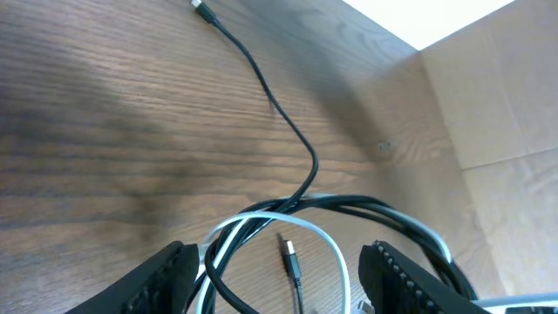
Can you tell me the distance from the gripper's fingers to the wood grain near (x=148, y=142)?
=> 6 inches.
